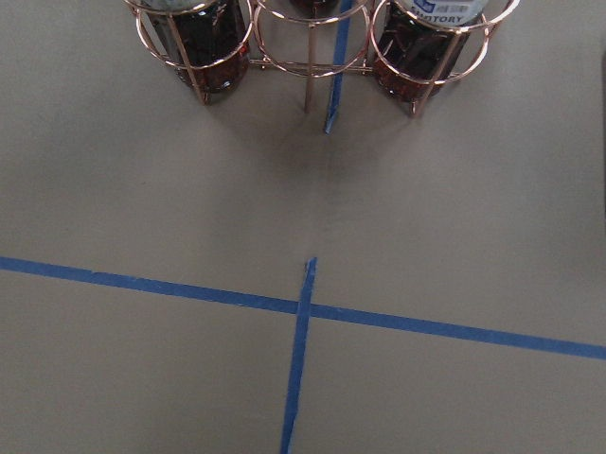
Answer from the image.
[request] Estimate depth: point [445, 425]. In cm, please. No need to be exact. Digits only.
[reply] 32
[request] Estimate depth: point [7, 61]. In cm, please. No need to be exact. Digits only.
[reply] 39
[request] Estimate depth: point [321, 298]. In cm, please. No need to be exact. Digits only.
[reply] 35
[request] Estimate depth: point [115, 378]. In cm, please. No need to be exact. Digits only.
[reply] 34
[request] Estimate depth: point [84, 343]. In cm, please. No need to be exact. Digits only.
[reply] 34
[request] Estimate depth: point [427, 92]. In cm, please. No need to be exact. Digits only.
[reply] 36
